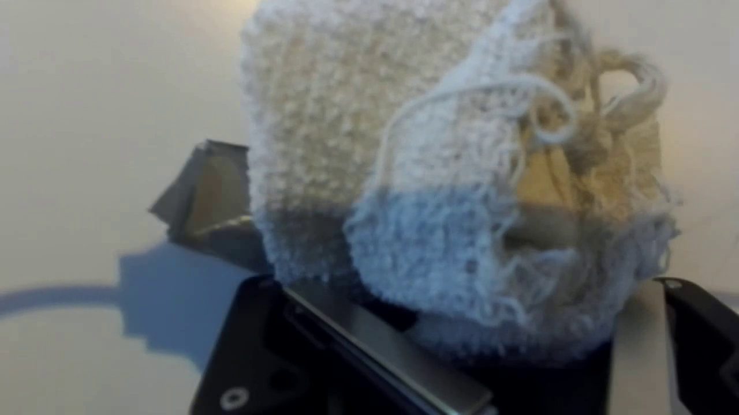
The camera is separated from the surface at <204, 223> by 0.131 m.
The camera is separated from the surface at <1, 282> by 0.136 m.
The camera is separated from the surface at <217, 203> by 0.130 m.
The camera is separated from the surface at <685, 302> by 0.096 m.
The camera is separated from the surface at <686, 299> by 0.097 m.
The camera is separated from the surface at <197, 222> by 0.131 m.
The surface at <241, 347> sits 0.087 m from the camera.
